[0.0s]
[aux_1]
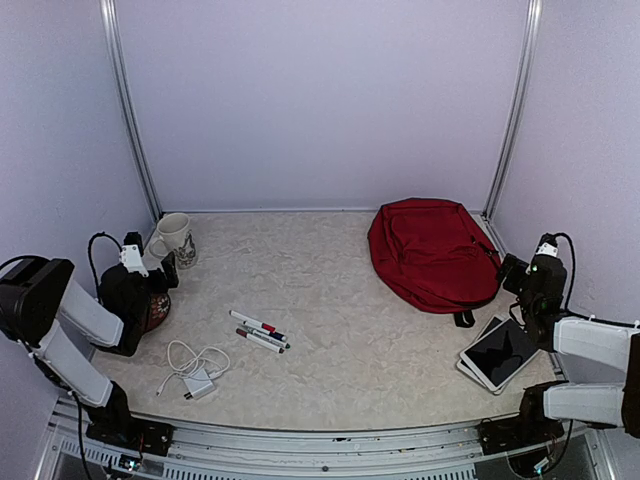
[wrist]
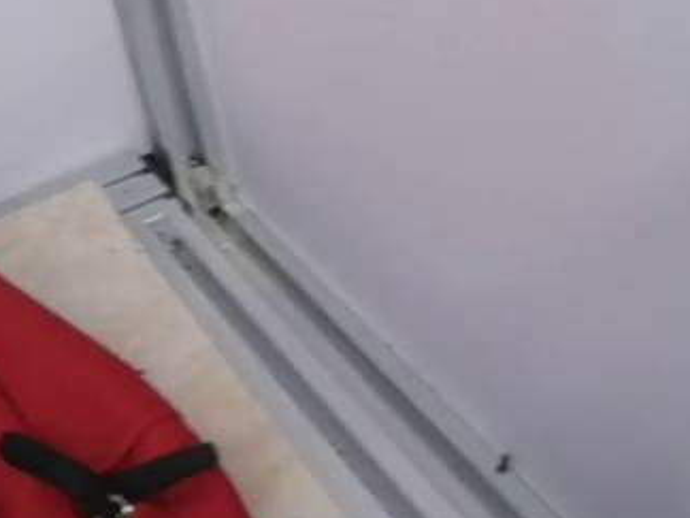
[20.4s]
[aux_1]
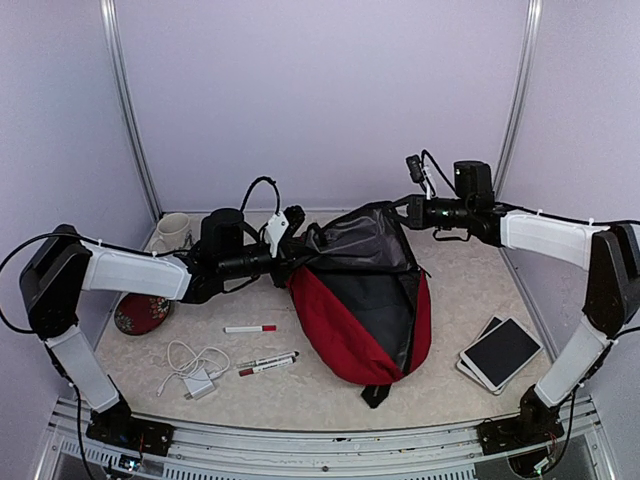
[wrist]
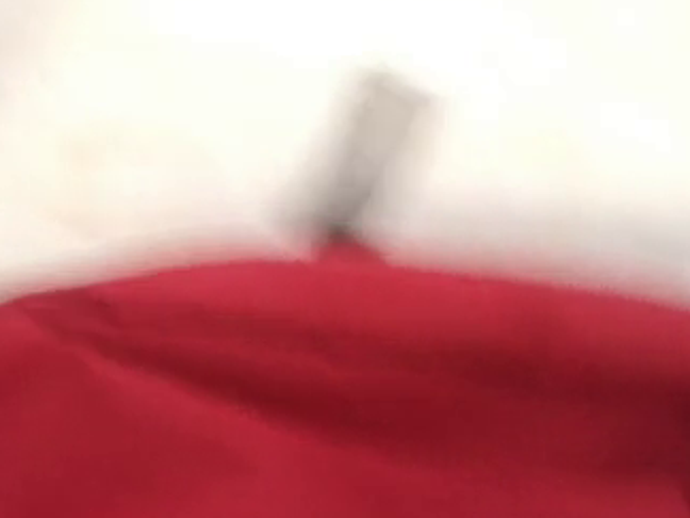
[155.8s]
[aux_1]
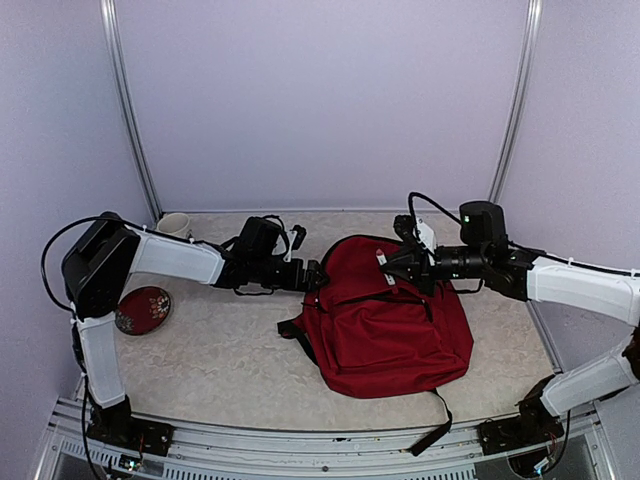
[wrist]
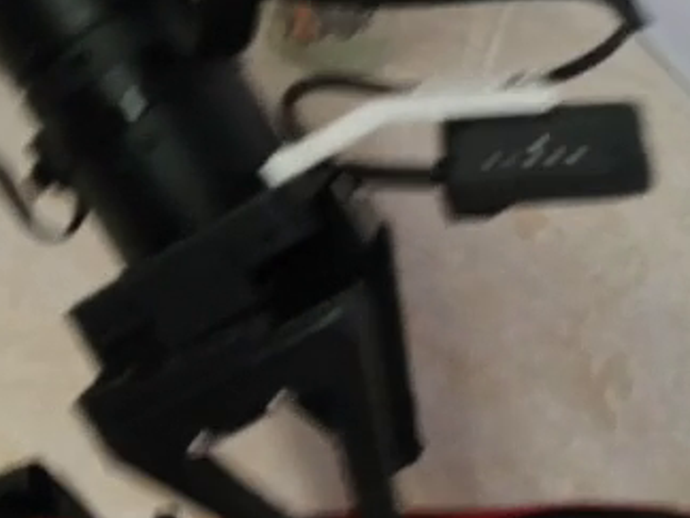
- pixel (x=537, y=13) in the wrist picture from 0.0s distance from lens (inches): 11
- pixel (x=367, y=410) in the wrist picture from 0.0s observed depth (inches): 15
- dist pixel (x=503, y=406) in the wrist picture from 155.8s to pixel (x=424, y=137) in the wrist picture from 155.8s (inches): 8
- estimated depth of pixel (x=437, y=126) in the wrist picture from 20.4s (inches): 17
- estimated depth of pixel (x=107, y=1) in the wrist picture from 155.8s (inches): 10
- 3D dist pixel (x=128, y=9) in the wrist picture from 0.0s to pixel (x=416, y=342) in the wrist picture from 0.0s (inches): 9
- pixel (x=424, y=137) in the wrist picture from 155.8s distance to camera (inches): 23
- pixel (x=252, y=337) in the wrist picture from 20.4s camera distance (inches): 13
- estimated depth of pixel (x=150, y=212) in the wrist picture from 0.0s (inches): 20
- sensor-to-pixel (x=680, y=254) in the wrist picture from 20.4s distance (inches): 13
